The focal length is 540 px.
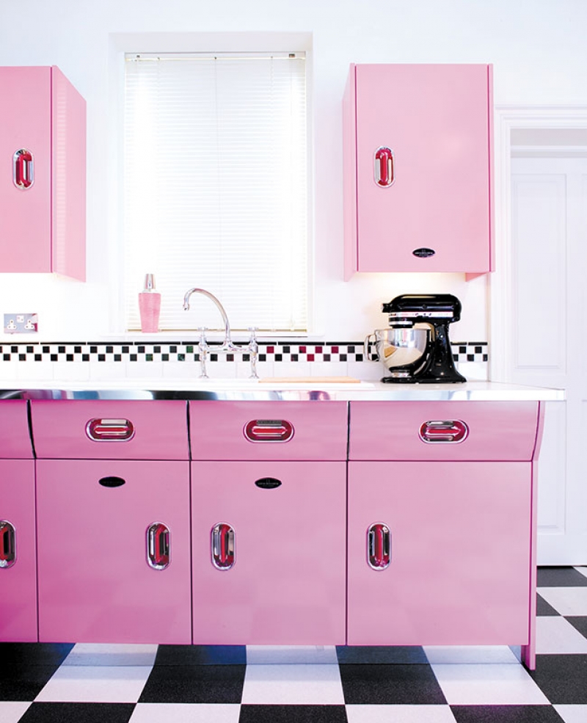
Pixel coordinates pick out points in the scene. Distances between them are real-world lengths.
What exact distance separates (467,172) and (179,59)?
1449 mm

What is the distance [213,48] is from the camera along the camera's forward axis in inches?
97.8

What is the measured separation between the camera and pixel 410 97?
2064 millimetres

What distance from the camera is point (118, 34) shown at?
239 centimetres

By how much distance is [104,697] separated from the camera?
164 centimetres

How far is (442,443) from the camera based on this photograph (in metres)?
1.72

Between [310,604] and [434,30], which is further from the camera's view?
[434,30]

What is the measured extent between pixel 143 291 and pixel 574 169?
212 cm

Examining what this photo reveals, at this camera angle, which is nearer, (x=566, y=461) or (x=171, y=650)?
(x=171, y=650)

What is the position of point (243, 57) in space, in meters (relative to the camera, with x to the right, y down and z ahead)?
(-0.23, -1.42, 2.51)

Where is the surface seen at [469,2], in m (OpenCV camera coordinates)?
(0.78, -1.60, 2.39)

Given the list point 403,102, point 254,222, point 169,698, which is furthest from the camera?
point 254,222

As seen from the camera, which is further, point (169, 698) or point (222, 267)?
point (222, 267)

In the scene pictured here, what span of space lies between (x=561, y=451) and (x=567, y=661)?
3.51 ft

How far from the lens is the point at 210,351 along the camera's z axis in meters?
2.29

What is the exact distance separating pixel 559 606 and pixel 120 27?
10.2 ft

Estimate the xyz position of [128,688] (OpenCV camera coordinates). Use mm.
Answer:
(-518, 1028, 1687)

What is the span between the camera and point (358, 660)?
183 cm

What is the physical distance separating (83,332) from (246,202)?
96 centimetres

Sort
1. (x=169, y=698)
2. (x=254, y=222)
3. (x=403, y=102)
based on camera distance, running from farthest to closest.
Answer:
(x=254, y=222) > (x=403, y=102) > (x=169, y=698)

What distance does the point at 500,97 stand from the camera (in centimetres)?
238

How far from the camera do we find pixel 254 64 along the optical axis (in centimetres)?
252

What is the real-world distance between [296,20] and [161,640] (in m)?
2.54
